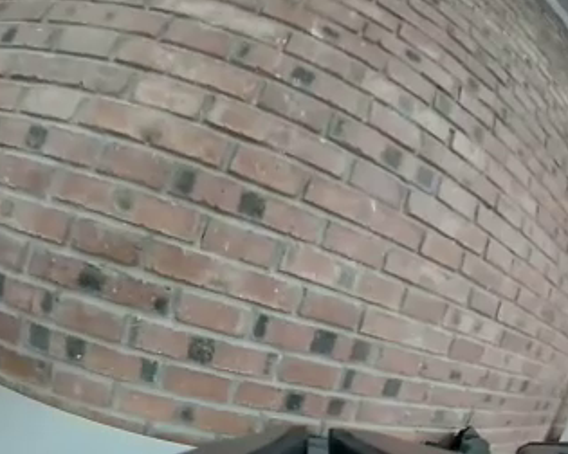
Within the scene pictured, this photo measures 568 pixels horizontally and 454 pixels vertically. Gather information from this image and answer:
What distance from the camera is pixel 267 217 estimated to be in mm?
425

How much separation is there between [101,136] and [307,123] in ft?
1.038

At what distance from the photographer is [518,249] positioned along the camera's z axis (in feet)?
1.814

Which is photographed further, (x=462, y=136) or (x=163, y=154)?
(x=462, y=136)

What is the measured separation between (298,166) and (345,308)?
248mm

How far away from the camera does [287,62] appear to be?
0.454 m

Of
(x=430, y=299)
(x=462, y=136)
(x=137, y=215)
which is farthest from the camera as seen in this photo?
(x=462, y=136)

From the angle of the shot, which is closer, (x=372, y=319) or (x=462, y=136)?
(x=372, y=319)

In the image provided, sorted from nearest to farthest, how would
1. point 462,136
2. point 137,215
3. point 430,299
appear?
1. point 137,215
2. point 430,299
3. point 462,136

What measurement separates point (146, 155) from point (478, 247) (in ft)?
2.146

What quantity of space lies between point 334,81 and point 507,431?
1066 mm

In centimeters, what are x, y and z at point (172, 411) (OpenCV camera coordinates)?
(-19.0, 28.6, 36.2)

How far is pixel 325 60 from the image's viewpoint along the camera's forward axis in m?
0.469

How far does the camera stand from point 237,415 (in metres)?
0.382

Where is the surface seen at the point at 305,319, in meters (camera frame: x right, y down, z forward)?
(0.034, 0.150, 0.423)

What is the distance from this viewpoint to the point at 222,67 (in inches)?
16.97

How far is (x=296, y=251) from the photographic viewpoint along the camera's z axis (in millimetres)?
430

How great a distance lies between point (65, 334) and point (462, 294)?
74.1 centimetres

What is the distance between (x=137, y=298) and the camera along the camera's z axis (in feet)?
1.228

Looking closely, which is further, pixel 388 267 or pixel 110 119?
pixel 388 267

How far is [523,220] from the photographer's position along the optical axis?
564 mm

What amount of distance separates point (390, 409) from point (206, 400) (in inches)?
14.37

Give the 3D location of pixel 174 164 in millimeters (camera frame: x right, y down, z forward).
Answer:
(-161, -95, 404)
